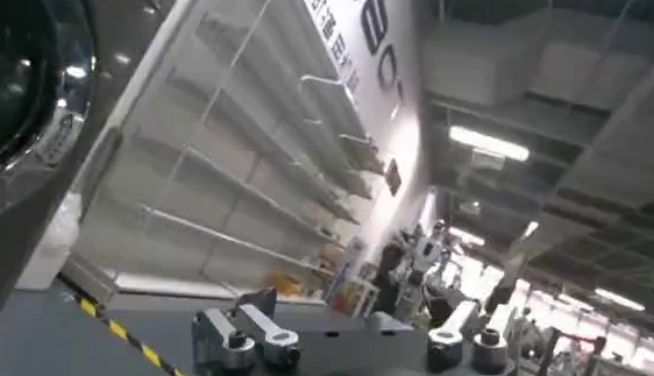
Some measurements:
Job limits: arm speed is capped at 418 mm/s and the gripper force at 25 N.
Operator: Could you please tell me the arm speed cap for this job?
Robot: 418 mm/s
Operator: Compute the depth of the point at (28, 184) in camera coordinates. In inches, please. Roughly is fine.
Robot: About 28 inches.
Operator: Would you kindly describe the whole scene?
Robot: This is a tilted view of a large indoor space, with mostly empty pale shelves on the left and a ceiling with bright lights on the right. Metal gripper parts stick up along the bottom edge, and cluttered equipment stands in the blurry background near bright windows.
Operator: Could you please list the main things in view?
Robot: Shelves, ceiling lights, gripper parts, striped floor tape, windows
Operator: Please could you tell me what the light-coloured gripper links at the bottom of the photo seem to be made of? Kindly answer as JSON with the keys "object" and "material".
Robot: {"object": "gripper links", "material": "metal"}
